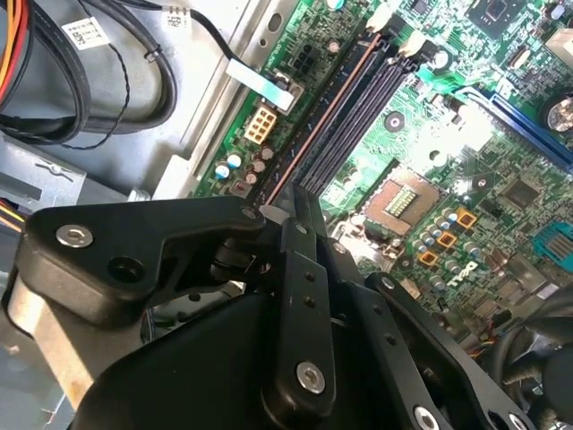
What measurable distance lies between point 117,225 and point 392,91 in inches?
6.41

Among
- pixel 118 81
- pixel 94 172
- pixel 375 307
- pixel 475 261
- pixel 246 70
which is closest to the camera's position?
pixel 375 307

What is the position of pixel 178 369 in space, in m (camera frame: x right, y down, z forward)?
(-0.018, 0.027, 0.060)

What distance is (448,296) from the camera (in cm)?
27.7

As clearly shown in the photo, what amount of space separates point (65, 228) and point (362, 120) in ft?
0.539

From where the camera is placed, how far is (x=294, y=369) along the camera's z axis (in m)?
0.062

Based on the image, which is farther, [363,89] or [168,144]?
[168,144]

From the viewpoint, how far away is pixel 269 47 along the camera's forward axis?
0.624 ft

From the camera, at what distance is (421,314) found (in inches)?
4.17

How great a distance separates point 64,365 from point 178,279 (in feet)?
0.126

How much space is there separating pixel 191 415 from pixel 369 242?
0.200 meters

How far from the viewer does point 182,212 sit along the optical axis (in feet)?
0.307

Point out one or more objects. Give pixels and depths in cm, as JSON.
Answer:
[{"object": "ram", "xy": [327, 117], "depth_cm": 17.4}]

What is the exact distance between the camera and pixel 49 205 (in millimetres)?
175

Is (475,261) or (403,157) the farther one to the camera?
(475,261)

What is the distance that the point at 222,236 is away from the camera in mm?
100

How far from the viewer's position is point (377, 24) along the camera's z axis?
163 millimetres

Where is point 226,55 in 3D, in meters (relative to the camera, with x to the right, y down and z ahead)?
(-0.030, -0.080, 0.178)
